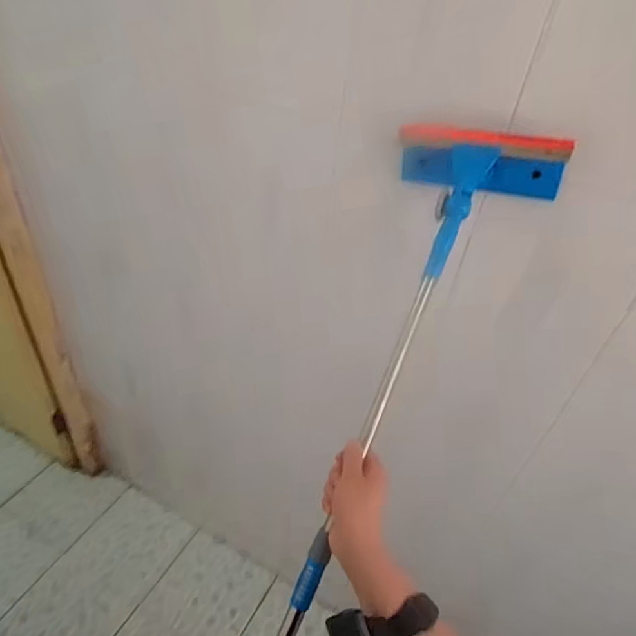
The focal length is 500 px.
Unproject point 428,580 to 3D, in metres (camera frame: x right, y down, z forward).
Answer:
(0.211, 0.506, 0.937)

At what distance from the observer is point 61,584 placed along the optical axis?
1436mm

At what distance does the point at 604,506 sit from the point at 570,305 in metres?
0.361

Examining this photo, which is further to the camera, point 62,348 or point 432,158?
point 62,348

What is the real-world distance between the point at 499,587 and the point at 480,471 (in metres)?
0.217

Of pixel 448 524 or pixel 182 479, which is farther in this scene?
pixel 182 479

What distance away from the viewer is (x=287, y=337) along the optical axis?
2.876 feet

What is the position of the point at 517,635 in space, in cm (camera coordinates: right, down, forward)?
(35.6, 56.9, 87.6)

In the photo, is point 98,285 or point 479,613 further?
point 98,285

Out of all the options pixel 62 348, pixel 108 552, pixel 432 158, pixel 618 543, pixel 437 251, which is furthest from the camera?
pixel 108 552

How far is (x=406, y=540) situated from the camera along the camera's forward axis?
95.0 cm

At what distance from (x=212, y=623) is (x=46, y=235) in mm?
1162

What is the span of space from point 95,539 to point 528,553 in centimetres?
133.9

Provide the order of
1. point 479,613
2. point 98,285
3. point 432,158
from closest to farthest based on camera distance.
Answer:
point 432,158
point 479,613
point 98,285

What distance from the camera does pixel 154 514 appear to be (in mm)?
1630

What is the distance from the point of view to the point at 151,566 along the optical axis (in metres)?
1.495

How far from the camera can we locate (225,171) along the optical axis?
80.8cm

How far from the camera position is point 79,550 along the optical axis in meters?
1.527

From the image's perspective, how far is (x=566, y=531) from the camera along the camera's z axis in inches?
33.18

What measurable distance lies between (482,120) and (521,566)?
0.743 m

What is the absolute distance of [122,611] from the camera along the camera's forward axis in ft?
4.577

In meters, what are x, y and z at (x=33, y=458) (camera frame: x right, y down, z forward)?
(-1.051, 0.519, 1.743)

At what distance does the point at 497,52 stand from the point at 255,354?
55.4cm
